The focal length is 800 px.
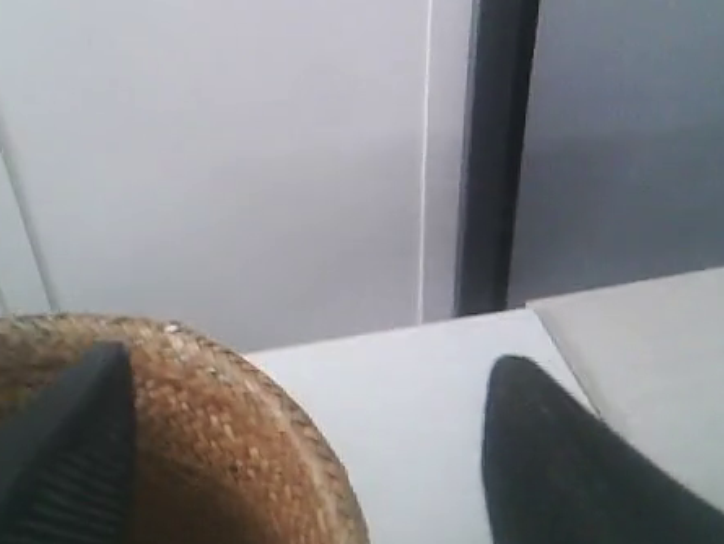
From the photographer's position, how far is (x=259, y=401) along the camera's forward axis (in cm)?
36.3

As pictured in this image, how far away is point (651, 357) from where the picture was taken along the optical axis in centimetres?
67.5

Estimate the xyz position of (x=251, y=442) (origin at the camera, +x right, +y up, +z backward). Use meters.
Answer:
(-0.050, -0.077, -0.371)

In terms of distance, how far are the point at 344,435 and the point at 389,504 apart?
69 mm

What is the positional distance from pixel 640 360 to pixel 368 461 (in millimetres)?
237

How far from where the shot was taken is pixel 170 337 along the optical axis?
38.6 centimetres

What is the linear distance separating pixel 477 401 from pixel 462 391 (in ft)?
0.047

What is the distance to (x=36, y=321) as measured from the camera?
398mm

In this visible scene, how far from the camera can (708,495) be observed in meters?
0.572

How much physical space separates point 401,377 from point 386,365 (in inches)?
0.71

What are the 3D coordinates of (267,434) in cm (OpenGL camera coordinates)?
(-4.2, -7.1, -36.2)

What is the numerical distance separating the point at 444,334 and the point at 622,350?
0.470ft

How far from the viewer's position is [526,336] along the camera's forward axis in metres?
0.704

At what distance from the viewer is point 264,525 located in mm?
362

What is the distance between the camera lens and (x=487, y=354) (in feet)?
2.261

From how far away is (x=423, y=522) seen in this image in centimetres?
56.8

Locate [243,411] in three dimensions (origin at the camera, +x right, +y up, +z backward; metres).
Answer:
(-0.054, -0.063, -0.371)
